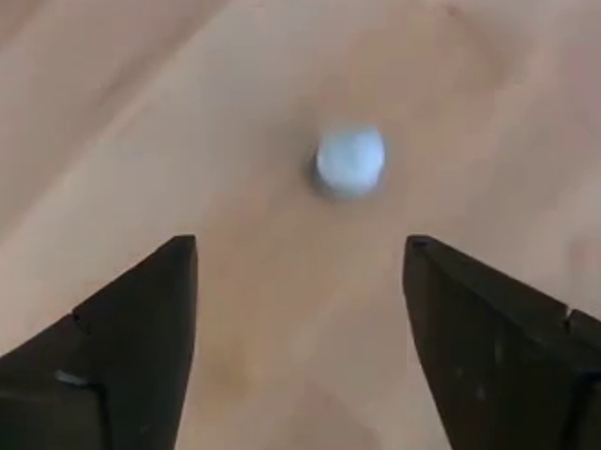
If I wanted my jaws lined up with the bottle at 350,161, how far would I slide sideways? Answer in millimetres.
right 14 mm
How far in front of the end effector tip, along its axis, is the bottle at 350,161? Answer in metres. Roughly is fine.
0.05 m
